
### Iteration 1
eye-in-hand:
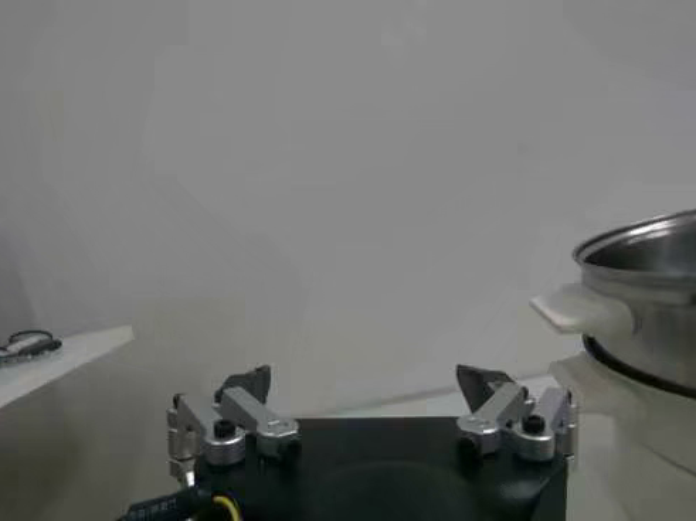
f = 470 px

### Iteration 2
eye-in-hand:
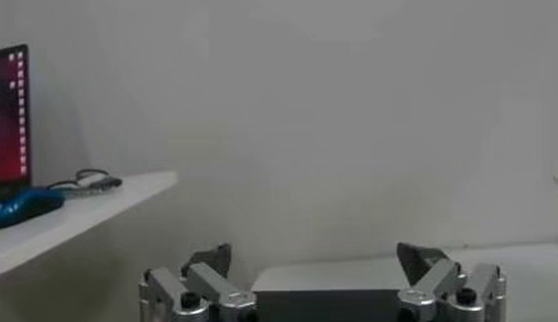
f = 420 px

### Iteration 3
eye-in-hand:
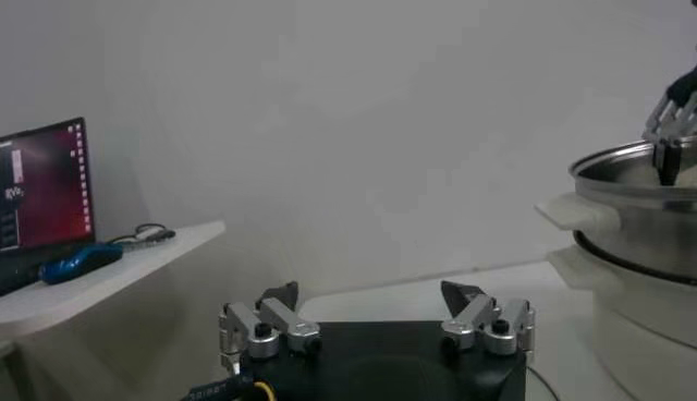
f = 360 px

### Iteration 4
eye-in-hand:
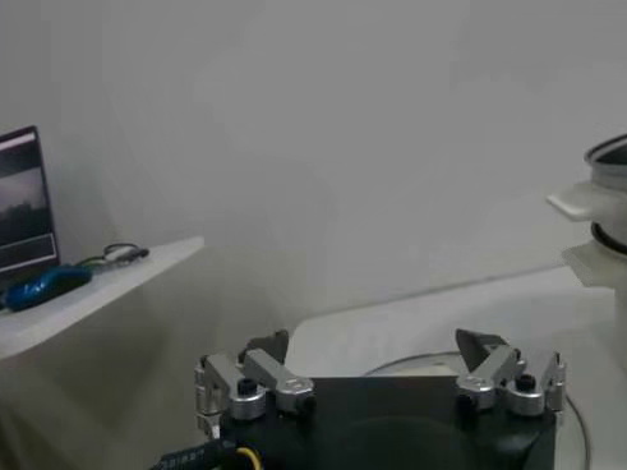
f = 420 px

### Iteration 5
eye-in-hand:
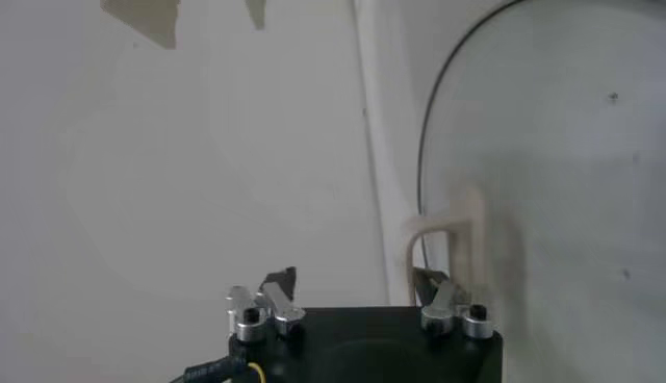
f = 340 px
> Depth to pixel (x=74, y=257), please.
0.514 m
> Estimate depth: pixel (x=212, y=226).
0.526 m
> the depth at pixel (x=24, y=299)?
0.518 m
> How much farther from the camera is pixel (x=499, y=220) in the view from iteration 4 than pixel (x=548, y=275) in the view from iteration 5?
0.502 m
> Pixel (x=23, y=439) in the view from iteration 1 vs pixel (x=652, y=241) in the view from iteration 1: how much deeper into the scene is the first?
0.353 m
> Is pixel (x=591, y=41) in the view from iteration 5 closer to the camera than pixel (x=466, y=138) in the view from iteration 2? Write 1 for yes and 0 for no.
1
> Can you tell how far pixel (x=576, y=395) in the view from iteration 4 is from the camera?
0.380 m
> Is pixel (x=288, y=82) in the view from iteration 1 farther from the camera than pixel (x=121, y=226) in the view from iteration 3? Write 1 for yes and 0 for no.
0
